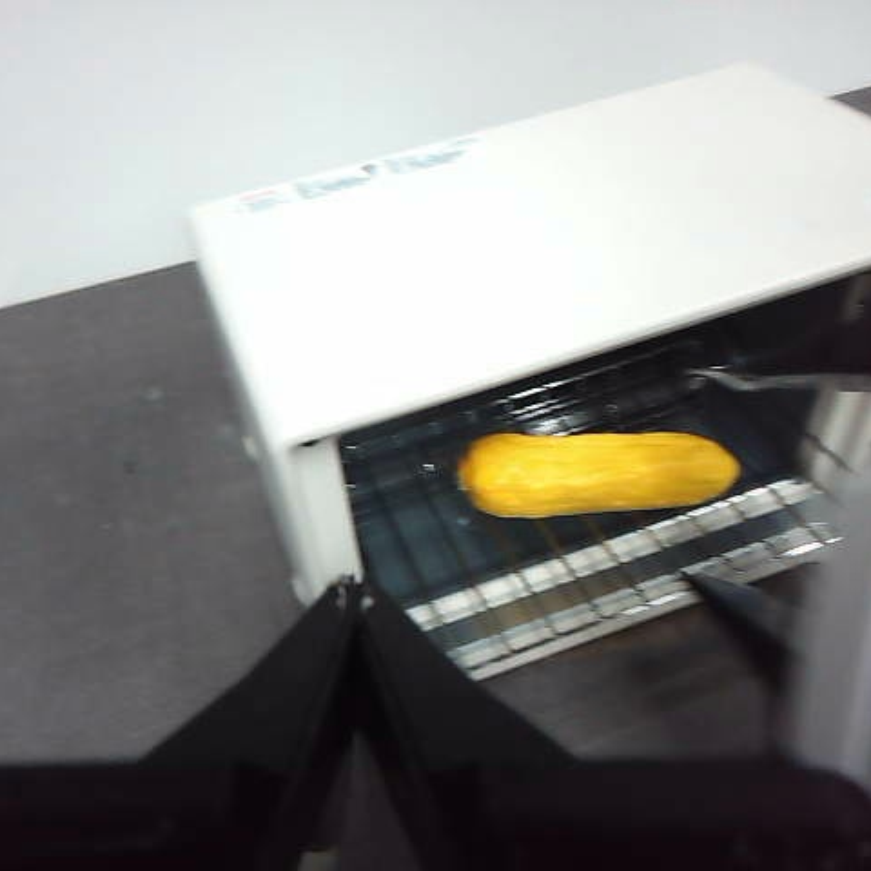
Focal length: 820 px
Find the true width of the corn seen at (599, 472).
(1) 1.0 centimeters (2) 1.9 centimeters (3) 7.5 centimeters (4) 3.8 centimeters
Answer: (4)
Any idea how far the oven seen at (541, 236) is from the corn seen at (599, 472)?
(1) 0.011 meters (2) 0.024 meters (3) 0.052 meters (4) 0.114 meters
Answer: (4)
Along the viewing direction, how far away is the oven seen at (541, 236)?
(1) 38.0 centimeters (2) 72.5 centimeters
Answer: (1)
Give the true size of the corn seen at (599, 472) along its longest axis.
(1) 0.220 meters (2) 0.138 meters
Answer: (2)
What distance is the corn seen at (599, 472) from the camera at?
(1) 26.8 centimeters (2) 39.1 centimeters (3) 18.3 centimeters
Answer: (2)
